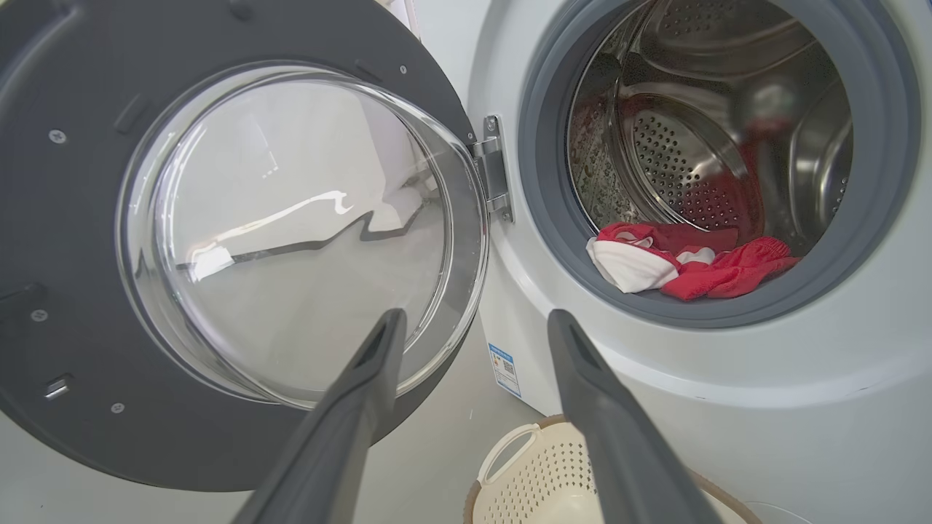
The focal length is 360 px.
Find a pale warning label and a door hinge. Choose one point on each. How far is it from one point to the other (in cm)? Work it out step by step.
Pale warning label: pixel (503, 362), depth ≈ 64.1 cm
Door hinge: pixel (486, 148), depth ≈ 43.1 cm
Difference in the image plane ≈ 32.3 cm
Depth difference = 64.1 − 43.1 = 21.0 cm
Total distance = √(difference in the image plane² + depth difference²) = √(32.3² + 21.0²) = 38.5 cm
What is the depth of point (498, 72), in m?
0.38
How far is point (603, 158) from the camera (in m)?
0.61
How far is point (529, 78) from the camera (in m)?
0.36
